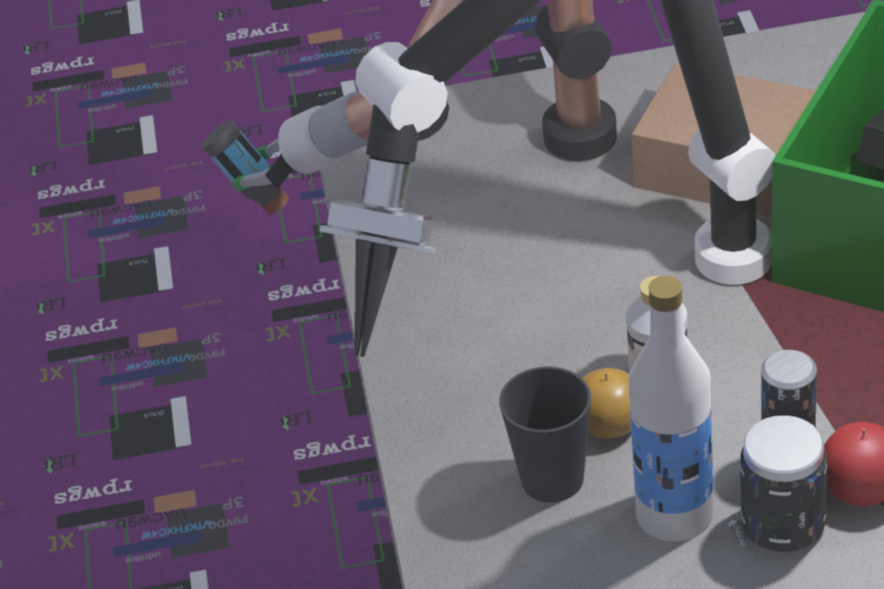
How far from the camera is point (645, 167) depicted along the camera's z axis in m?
2.666

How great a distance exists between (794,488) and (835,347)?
0.304 meters

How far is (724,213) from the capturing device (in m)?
2.513

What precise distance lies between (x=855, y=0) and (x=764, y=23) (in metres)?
0.170

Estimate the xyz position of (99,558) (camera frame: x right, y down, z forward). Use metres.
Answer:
(-0.485, 0.374, 3.362)

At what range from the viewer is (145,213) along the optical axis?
3.915m

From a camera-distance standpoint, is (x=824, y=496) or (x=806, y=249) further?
(x=806, y=249)

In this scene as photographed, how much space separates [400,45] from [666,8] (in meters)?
0.262

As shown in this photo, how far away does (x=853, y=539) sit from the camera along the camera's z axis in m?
2.281

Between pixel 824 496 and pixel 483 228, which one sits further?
pixel 483 228

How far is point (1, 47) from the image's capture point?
4300mm

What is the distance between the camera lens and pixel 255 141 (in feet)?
13.214

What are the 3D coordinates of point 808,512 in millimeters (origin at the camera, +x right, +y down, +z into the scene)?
(346, 206, 2240)

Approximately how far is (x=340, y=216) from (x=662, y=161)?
0.468 meters

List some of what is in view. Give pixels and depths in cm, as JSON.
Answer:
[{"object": "bottle", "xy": [670, 424], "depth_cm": 219.1}, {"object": "cup", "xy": [548, 430], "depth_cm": 226.7}]

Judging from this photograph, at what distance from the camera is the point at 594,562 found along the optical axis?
2.291 m

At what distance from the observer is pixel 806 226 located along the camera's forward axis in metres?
2.479

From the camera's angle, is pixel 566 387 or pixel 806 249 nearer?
pixel 566 387
